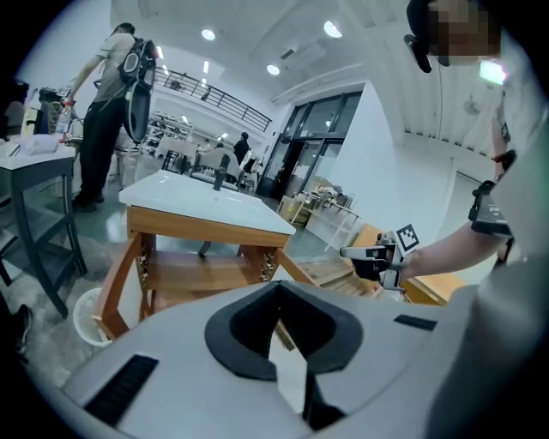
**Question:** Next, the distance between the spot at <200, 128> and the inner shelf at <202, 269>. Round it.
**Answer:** 6.0 metres

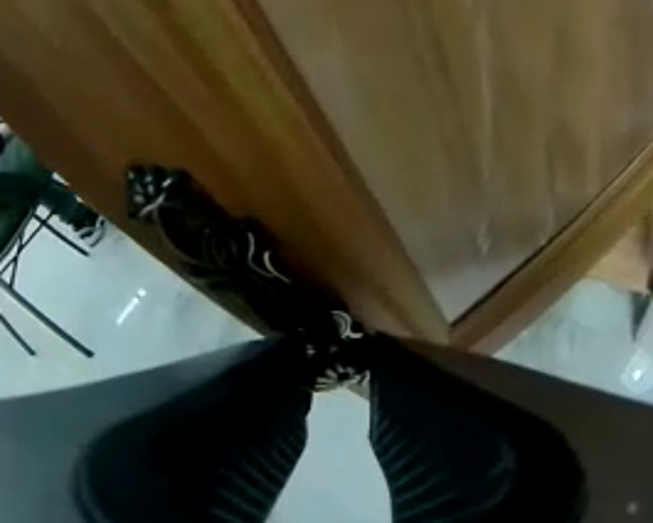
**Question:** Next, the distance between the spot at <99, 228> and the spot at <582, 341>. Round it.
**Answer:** 1.5 metres

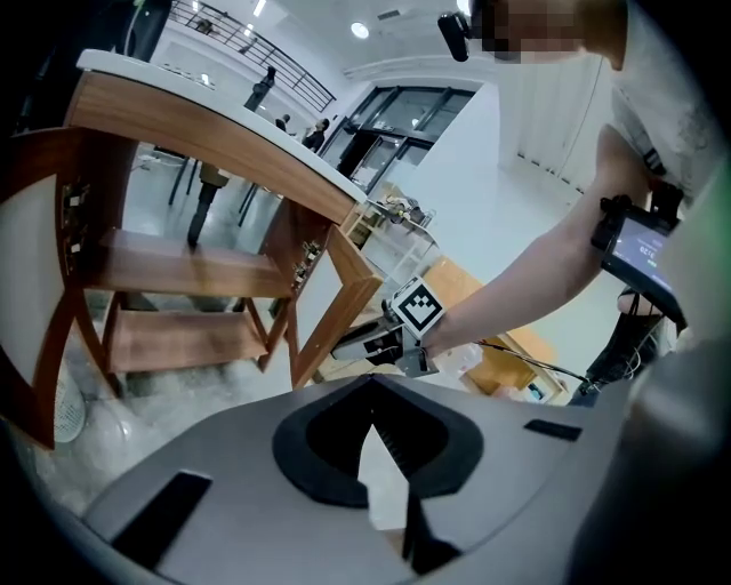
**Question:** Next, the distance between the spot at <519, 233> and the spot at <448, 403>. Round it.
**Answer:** 2.8 metres

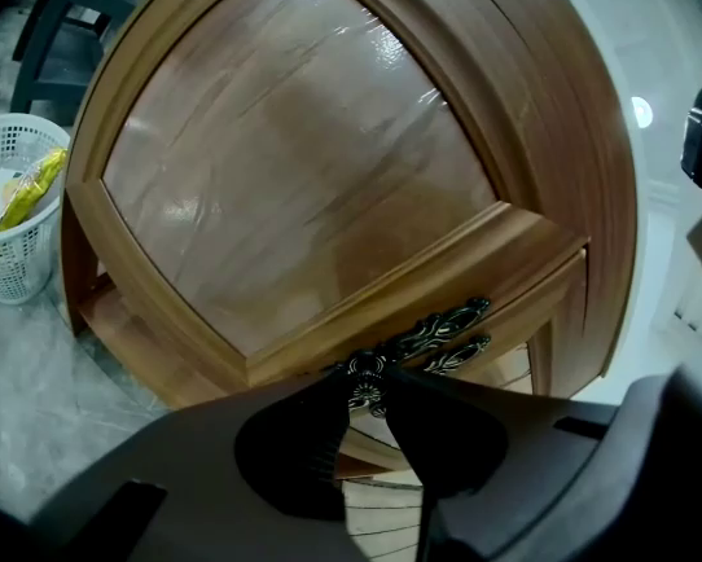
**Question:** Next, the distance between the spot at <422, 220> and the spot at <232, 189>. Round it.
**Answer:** 0.1 metres

